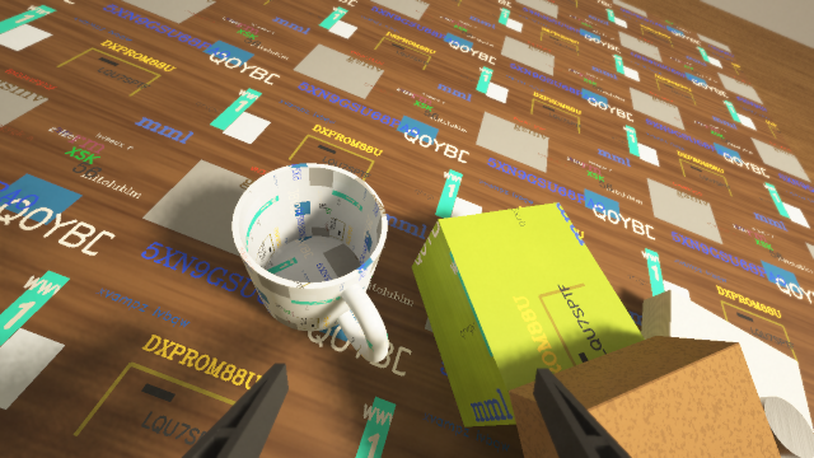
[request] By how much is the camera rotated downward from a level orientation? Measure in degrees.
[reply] 55
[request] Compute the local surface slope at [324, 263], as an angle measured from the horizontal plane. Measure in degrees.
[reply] 0
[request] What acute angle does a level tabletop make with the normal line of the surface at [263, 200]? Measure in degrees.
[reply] 1
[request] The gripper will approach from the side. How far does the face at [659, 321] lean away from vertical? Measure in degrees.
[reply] 0
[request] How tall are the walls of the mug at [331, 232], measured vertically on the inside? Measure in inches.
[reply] 2.7
